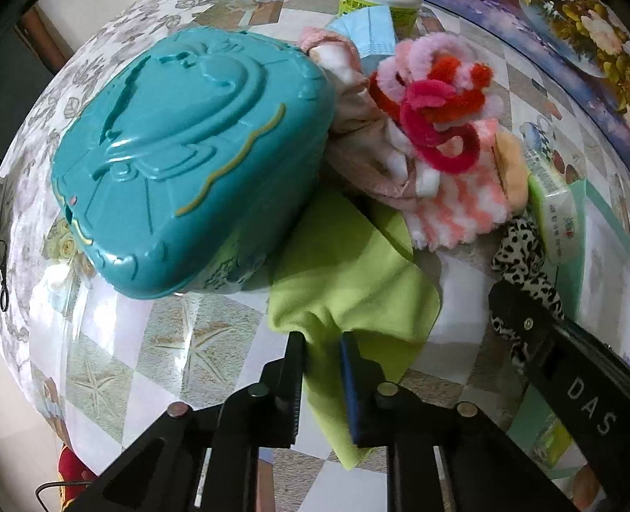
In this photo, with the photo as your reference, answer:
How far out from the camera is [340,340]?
0.108 m

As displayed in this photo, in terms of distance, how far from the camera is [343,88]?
92 millimetres

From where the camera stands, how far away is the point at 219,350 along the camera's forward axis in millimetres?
112

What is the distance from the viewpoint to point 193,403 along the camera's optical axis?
0.105m

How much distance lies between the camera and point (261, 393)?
0.071m

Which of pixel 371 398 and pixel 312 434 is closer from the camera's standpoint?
pixel 371 398

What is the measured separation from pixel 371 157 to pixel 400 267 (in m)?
0.049

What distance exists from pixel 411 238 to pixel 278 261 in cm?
6.2

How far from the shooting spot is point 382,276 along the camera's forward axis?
10.9 cm

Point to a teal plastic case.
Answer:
[190, 150]

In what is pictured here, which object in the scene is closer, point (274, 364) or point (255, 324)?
point (274, 364)

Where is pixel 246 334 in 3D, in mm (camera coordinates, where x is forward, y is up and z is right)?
(114, -36, -32)

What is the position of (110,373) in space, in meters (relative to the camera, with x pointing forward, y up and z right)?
(0.105, -0.065, -0.118)

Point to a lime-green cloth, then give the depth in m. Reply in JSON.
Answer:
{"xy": [353, 269], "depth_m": 0.111}

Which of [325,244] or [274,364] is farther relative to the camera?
[325,244]

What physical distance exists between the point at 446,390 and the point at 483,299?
52mm

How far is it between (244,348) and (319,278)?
48mm

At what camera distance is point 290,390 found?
0.076 meters

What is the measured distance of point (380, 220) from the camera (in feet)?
0.392
